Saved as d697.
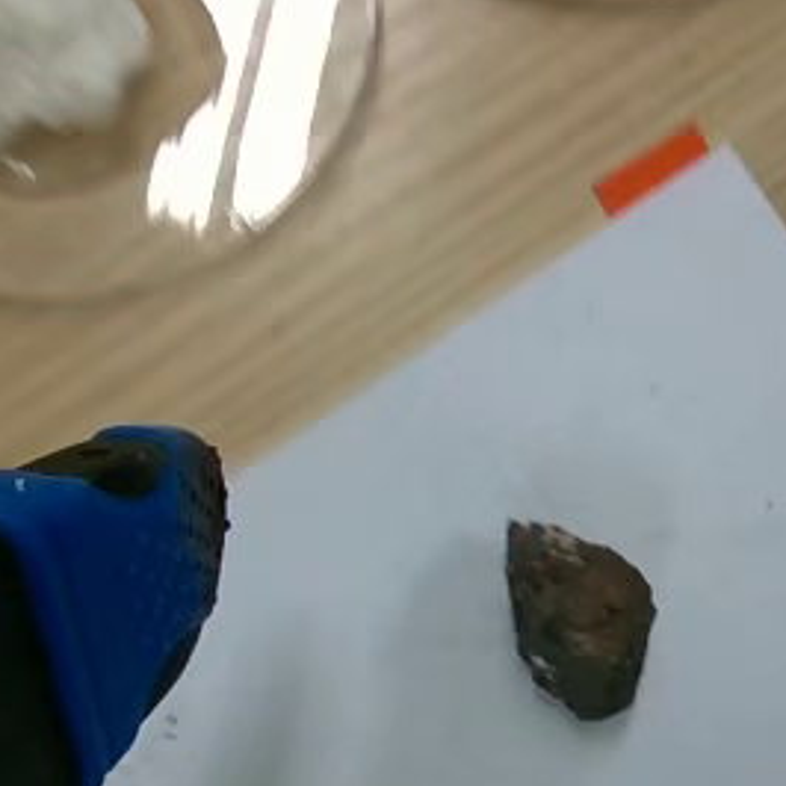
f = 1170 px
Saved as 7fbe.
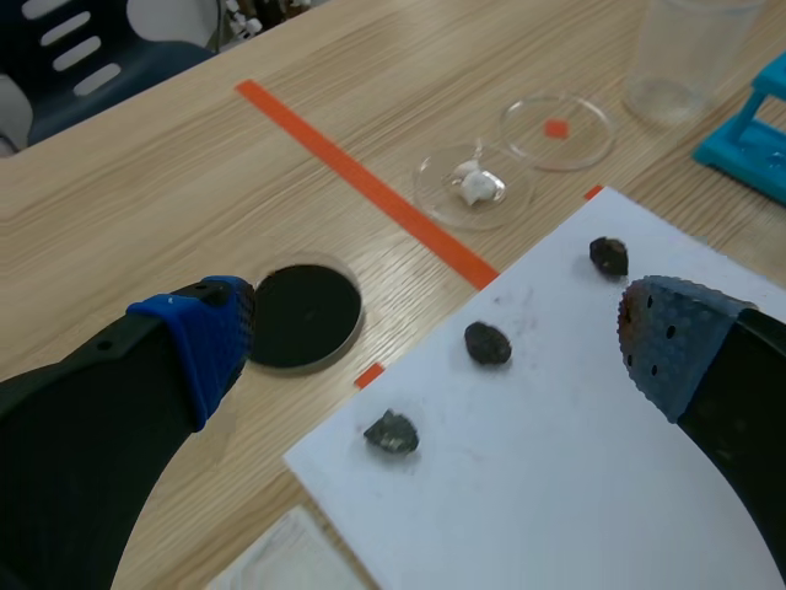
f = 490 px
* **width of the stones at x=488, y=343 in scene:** 1.0 in.
